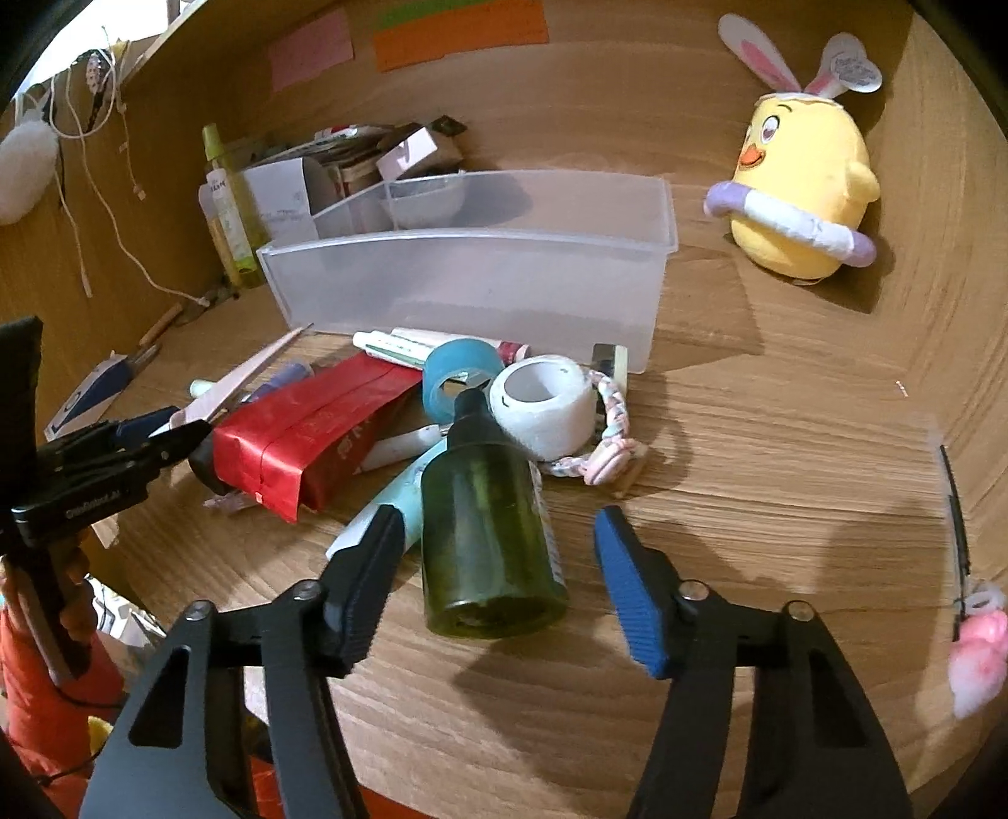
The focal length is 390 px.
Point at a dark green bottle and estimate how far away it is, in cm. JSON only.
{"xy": [491, 561], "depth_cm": 8.9}
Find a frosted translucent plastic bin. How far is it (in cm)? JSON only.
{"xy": [547, 260], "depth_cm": 16.3}
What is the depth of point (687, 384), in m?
0.183
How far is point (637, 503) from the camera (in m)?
0.141
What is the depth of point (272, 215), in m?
0.341
